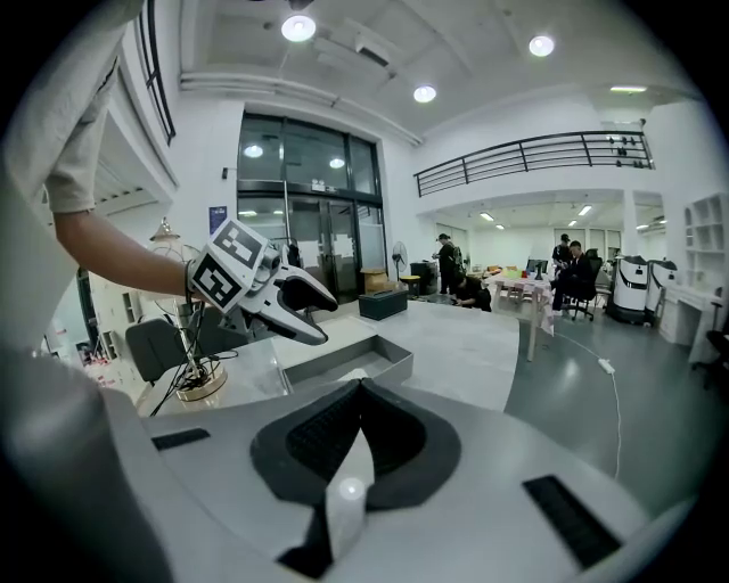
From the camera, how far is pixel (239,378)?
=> 356 mm, roughly.
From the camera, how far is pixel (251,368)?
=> 405 mm, roughly.
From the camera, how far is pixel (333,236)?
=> 3548 mm, roughly.
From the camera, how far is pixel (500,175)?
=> 2744 mm, roughly.
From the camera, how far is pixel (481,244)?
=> 6332 mm, roughly.
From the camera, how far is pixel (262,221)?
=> 2724 mm, roughly.
